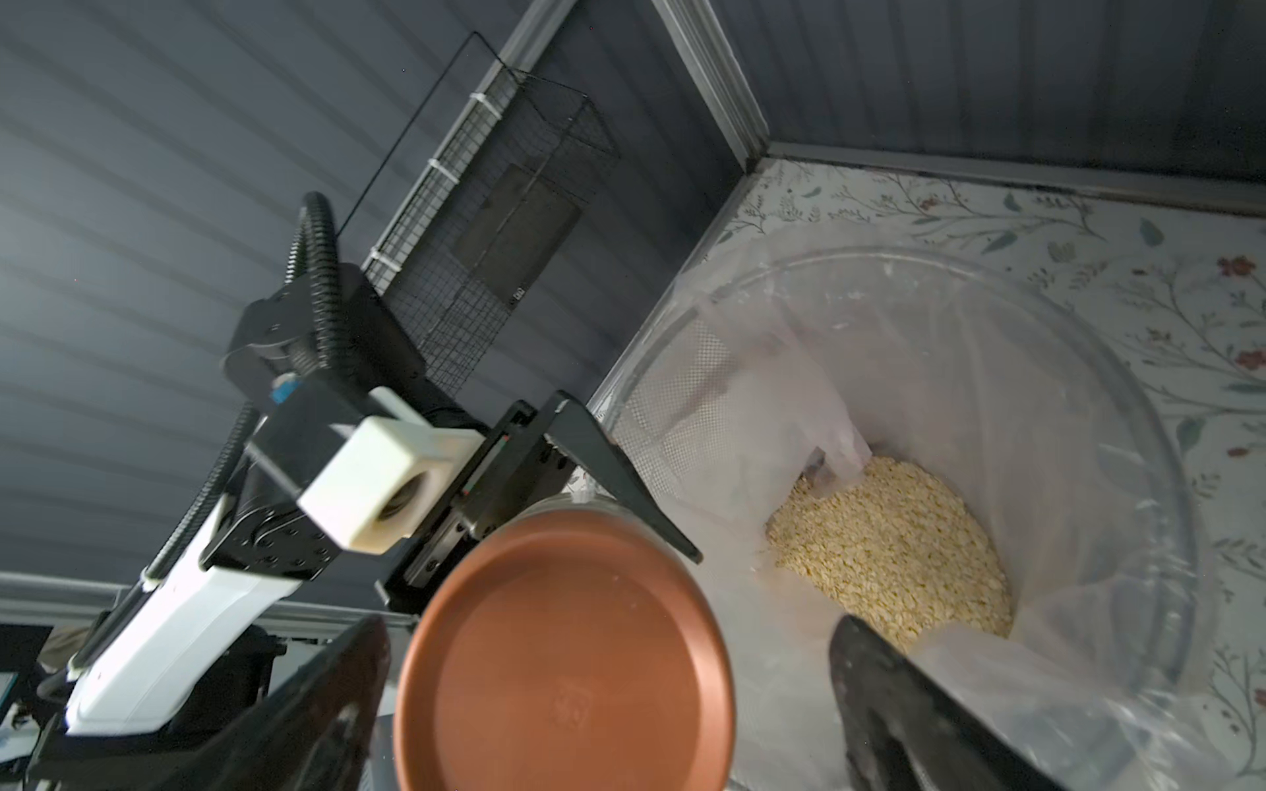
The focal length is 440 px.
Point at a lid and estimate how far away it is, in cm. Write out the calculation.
Pixel: (564, 677)
Endpoints: (409, 649), (724, 649)
Span in the image = 724 − 409 = 315 px
Actual span ≈ 6.9 cm
Distance = focal length × actual span ÷ span in the image = 440 × 6.9 ÷ 315 = 9.6 cm
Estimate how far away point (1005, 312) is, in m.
0.194
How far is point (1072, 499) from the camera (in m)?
0.186
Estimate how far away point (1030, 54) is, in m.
0.391
